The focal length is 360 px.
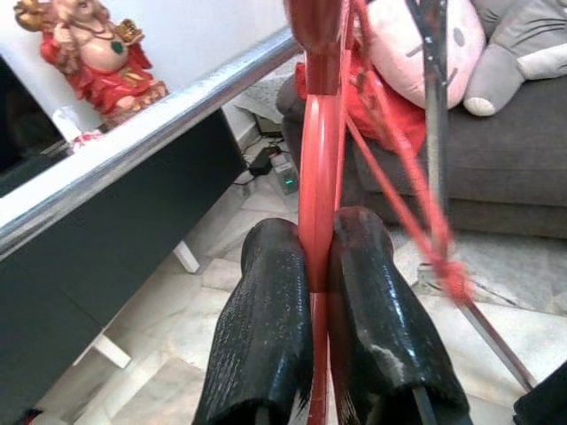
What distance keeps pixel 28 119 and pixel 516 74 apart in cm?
125.0

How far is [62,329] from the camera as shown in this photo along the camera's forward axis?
2.884ft

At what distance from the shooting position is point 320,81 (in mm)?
83

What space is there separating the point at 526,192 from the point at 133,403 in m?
1.151

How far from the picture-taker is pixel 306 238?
8.6 centimetres

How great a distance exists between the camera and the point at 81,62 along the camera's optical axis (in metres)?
1.040

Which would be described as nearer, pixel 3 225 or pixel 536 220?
pixel 3 225

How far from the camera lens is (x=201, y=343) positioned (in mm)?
1086

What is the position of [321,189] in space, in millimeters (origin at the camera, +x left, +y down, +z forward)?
(-8, -5, 85)

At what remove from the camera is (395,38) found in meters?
0.732

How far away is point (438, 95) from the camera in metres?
0.426

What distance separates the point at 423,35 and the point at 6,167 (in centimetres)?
108.9

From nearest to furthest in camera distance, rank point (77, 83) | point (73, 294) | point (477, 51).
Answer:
point (477, 51)
point (73, 294)
point (77, 83)

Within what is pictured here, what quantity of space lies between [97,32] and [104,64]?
93 mm

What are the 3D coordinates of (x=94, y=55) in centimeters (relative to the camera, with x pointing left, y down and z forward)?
(57.3, -46.5, 106.1)

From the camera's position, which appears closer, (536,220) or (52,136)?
(536,220)

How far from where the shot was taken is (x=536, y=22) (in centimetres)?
74.3

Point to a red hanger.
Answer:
[318,150]
